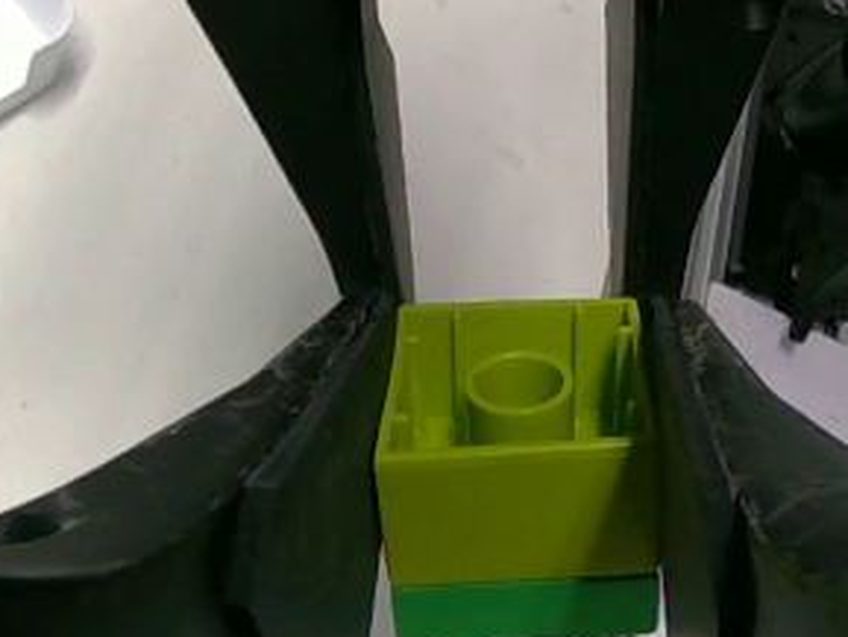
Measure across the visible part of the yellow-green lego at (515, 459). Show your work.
Physical size ≈ 3.6 cm
Edges: (510, 302), (520, 578)
Apparent size = √((520 - 510)² + (578 - 302)²) = 276 px
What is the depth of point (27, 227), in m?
0.400
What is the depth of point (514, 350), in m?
0.150
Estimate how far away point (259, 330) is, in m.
0.426
